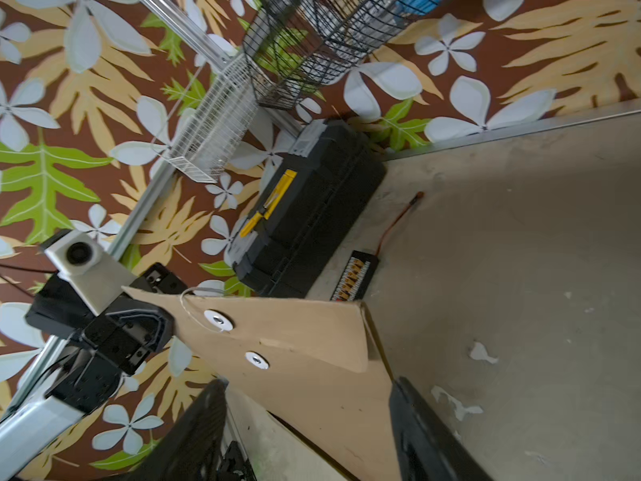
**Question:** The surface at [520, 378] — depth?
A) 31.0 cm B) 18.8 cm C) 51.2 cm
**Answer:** A)

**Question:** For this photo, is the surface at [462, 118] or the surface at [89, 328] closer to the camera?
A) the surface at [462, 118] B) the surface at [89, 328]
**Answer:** B)

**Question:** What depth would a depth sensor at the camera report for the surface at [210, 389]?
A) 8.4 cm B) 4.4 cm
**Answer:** A)

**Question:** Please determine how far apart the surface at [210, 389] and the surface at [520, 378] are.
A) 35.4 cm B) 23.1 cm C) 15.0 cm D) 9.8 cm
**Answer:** A)

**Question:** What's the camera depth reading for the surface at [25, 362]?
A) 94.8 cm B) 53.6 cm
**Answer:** B)

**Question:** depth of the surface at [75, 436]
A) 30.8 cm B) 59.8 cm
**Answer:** B)

